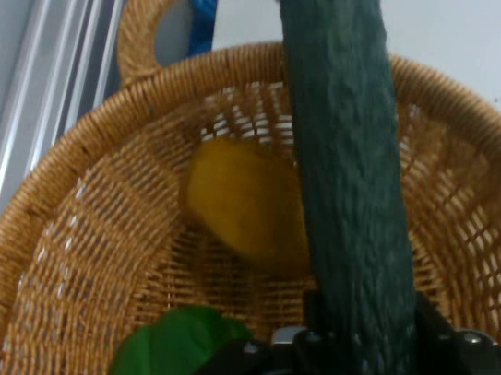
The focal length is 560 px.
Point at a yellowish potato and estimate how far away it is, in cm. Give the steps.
Pixel: (241, 208)
Endpoints: (228, 245), (289, 161)
Apparent size = √((289 - 228)² + (245 - 161)²) = 104 px
True size ≈ 5.0 cm
Distance = focal length · true size / apparent size = 560 · 5.0 / 104 = 26.9 cm
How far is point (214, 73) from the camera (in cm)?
27.4
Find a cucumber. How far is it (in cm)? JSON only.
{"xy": [351, 185], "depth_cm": 14.4}
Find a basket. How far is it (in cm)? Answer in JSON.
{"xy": [60, 303], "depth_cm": 28.7}
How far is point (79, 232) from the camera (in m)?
0.292
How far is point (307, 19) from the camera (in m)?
0.148
